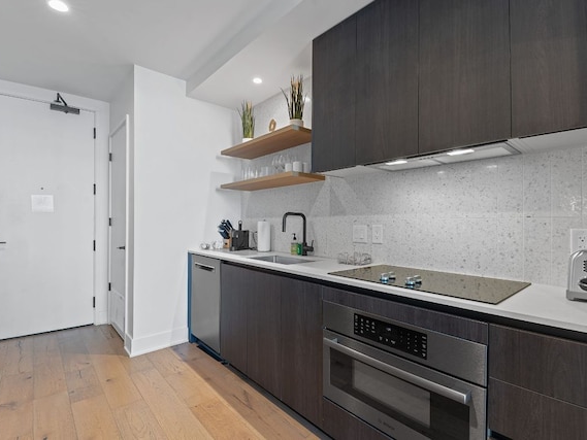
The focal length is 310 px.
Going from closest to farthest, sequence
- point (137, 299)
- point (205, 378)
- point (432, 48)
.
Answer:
1. point (432, 48)
2. point (205, 378)
3. point (137, 299)

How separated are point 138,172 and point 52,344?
6.29 feet

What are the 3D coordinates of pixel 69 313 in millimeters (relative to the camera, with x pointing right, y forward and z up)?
(-2507, 3554, -1052)

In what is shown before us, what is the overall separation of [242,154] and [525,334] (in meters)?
2.73

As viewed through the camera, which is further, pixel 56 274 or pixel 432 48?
pixel 56 274

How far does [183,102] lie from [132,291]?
1.88 metres

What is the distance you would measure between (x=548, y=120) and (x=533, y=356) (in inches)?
32.9

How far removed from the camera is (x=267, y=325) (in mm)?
2053

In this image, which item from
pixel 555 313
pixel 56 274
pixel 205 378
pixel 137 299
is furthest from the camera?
pixel 56 274

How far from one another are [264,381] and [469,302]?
1.49m

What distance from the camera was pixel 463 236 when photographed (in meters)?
1.69

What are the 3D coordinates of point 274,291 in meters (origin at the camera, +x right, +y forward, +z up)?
(-0.12, 1.99, -0.45)

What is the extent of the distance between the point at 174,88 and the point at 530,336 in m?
3.30

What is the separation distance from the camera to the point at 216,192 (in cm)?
339

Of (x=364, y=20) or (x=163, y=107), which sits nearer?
(x=364, y=20)

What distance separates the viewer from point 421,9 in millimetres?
1506

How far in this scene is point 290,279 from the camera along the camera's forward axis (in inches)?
74.3

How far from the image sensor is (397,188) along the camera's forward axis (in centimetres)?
202

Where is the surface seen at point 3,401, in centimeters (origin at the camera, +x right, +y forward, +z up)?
(-191, 210, -120)

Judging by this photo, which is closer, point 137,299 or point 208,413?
point 208,413

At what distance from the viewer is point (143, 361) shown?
8.89ft

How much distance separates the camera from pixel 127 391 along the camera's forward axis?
7.30 ft

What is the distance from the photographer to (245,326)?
2.29 meters
